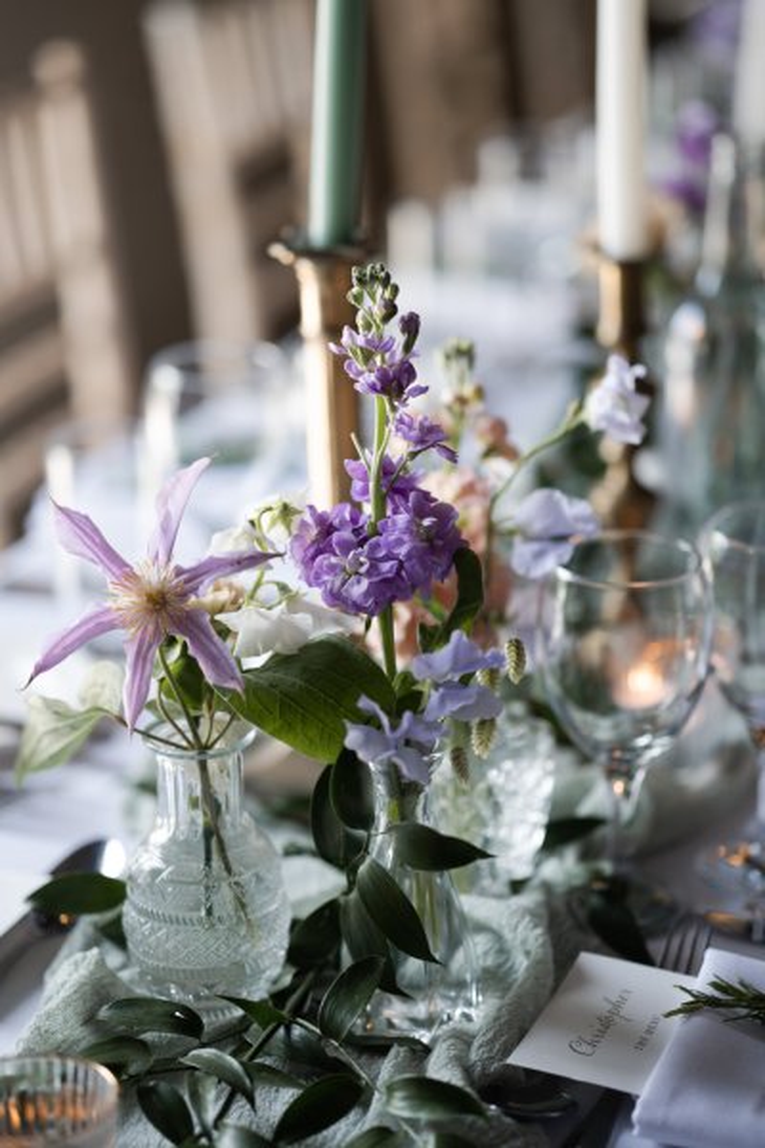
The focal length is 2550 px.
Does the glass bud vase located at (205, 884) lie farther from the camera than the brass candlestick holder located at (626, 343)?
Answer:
No
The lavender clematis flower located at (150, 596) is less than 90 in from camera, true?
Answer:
Yes
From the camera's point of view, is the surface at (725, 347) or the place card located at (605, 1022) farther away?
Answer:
surface at (725, 347)
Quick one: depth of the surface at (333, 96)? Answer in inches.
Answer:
46.9
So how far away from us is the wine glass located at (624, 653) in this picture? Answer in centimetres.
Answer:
120.4
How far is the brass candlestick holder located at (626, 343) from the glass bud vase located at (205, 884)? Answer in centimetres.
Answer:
49.8
